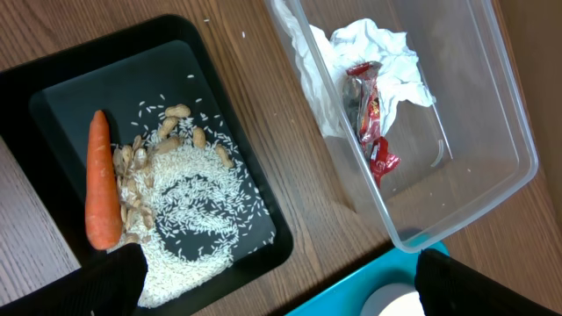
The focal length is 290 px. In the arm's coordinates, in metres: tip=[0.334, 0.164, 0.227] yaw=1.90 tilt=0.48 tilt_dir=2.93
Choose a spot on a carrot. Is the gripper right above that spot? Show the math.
Carrot: pixel (104, 224)
Going straight down, the gripper lands at: (227, 179)
Offset right in the image ≈ -0.118 m
Offset up in the image ≈ -0.038 m
Image right, in the arm's axes = (cos(yaw), sin(yaw)) = (cos(1.90), sin(1.90)) = (-0.323, 0.946)
Image up, in the arm's axes = (-sin(yaw), cos(yaw)) = (-0.946, -0.323)
Move = offset right * image right + offset up * image up = -0.118 * (-0.323, 0.946) + (-0.038) * (-0.946, -0.323) = (0.074, -0.099) m
New position = tip + move = (0.334, 0.164) + (0.074, -0.099) = (0.408, 0.065) m
Length of the move = sqrt(0.074^2 + (-0.099)^2) = 0.124 m
Lined up (within 0.02 m)? 0.124 >= 0.02, so no
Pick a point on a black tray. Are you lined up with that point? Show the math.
Black tray: pixel (49, 156)
Going straight down, the gripper lands at: (227, 179)
Offset right in the image ≈ -0.172 m
Offset up in the image ≈ 0.026 m
Image right, in the arm's axes = (cos(yaw), sin(yaw)) = (cos(1.90), sin(1.90)) = (-0.323, 0.946)
Image up, in the arm's axes = (-sin(yaw), cos(yaw)) = (-0.946, -0.323)
Move = offset right * image right + offset up * image up = -0.172 * (-0.323, 0.946) + 0.026 * (-0.946, -0.323) = (0.031, -0.171) m
New position = tip + move = (0.334, 0.164) + (0.031, -0.171) = (0.365, -0.007) m
Length of the move = sqrt(0.031^2 + (-0.171)^2) = 0.174 m
Lined up (within 0.02 m)? 0.174 >= 0.02, so no
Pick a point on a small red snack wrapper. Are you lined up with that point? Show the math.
Small red snack wrapper: pixel (383, 161)
Going straight down, the gripper lands at: (227, 179)
Offset right in the image ≈ 0.168 m
Offset up in the image ≈ 0.021 m
Image right, in the arm's axes = (cos(yaw), sin(yaw)) = (cos(1.90), sin(1.90)) = (-0.323, 0.946)
Image up, in the arm's axes = (-sin(yaw), cos(yaw)) = (-0.946, -0.323)
Move = offset right * image right + offset up * image up = 0.168 * (-0.323, 0.946) + 0.021 * (-0.946, -0.323) = (-0.074, 0.152) m
New position = tip + move = (0.334, 0.164) + (-0.074, 0.152) = (0.260, 0.316) m
Length of the move = sqrt((-0.074)^2 + 0.152^2) = 0.169 m
Lined up (within 0.02 m)? 0.169 >= 0.02, so no
